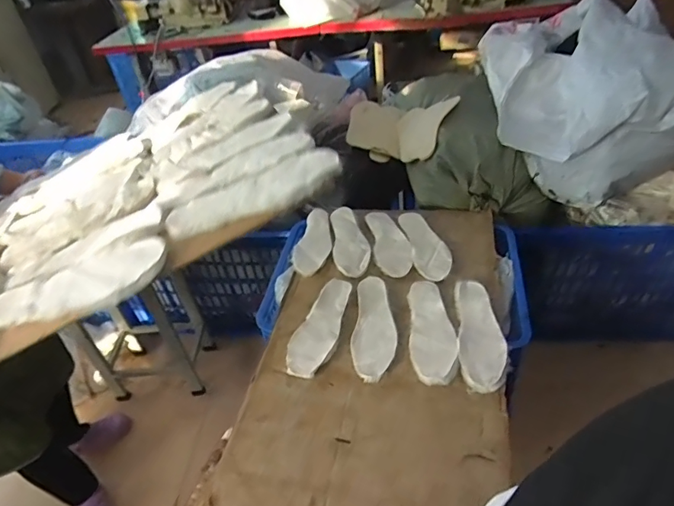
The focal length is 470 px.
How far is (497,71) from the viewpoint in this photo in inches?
45.07

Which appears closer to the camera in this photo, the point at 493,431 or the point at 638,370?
the point at 493,431

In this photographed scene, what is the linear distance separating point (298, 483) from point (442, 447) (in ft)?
0.804

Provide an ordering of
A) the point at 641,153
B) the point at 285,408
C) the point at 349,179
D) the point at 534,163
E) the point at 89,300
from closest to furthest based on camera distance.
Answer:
1. the point at 89,300
2. the point at 285,408
3. the point at 641,153
4. the point at 534,163
5. the point at 349,179

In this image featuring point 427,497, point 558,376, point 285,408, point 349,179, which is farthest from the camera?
point 558,376

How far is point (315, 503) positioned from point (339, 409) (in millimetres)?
166

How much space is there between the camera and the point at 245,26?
2.250 metres

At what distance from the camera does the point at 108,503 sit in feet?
4.408

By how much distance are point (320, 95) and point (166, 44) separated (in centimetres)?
120.2

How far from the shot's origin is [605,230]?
1267mm

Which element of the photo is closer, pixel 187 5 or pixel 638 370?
pixel 638 370

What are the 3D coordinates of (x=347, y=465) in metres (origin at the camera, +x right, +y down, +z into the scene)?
(0.018, 0.352, 0.774)

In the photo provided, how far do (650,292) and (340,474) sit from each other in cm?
119.9

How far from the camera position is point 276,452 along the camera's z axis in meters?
0.800

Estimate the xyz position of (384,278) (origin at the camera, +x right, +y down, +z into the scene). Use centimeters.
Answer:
(11.1, 5.9, 110.0)

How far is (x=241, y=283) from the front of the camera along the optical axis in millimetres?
1589

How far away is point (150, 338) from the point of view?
175.2 cm

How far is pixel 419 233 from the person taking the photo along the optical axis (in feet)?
3.904

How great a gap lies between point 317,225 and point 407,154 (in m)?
0.345

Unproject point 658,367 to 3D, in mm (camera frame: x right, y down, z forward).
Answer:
(1111, 394, 1614)

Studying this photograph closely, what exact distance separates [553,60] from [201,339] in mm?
1431

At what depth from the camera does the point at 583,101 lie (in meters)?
1.060

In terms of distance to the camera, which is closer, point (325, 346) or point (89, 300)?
point (89, 300)
